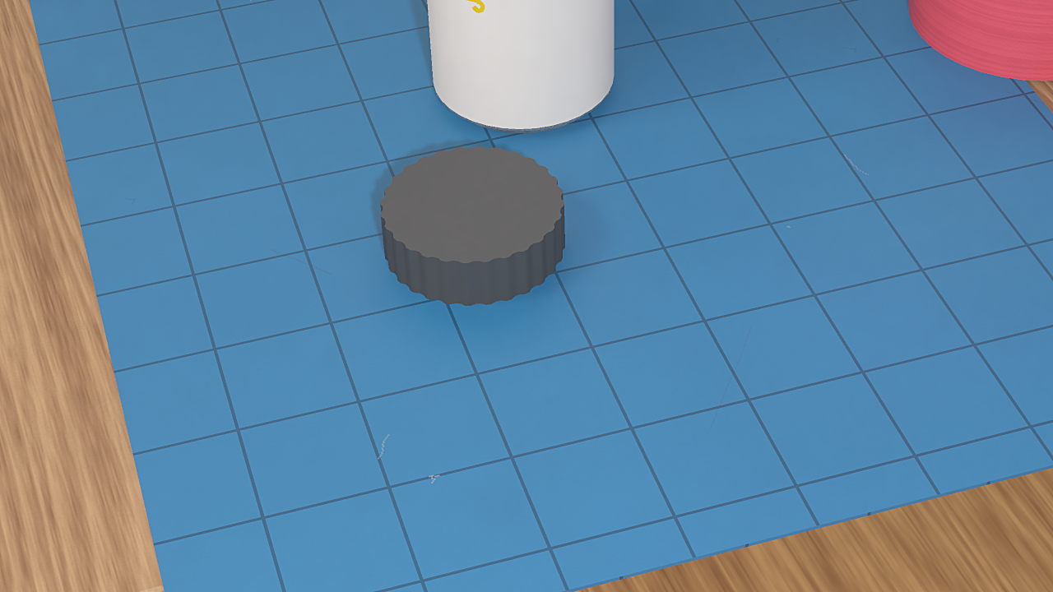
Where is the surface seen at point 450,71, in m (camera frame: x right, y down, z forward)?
(-0.027, -0.079, 0.728)

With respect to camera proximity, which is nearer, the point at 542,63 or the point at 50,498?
the point at 50,498

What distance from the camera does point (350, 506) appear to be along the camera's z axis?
0.61 meters

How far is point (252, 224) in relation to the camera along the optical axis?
0.70 metres

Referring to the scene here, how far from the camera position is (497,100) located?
0.72 metres

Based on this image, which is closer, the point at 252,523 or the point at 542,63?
the point at 252,523

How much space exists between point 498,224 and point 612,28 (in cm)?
10.3

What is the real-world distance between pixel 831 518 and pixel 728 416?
5.0 centimetres

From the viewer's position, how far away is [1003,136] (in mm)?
727

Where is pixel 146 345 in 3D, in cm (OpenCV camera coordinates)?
(-12.1, 1.6, 66.0)

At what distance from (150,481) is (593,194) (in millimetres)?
188

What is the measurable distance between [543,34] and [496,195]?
0.205ft

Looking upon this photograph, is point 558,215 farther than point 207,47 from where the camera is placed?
No

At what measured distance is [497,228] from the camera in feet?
2.20

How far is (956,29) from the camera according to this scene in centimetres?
75.3

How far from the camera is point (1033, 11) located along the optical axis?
0.73 metres

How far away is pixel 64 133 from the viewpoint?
74.5 cm
